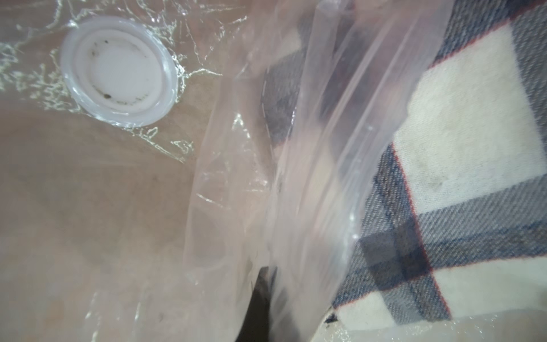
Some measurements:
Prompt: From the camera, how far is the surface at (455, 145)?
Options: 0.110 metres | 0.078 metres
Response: 0.110 metres

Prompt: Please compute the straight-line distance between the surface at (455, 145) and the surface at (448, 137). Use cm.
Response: 0.6 centimetres

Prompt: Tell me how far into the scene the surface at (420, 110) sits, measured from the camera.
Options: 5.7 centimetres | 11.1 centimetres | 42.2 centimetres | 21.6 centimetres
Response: 11.1 centimetres

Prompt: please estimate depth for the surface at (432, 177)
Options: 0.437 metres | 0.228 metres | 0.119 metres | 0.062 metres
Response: 0.119 metres

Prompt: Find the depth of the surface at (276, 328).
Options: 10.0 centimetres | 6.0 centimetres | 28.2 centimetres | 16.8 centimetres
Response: 6.0 centimetres

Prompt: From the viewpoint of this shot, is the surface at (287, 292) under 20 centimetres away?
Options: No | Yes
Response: Yes

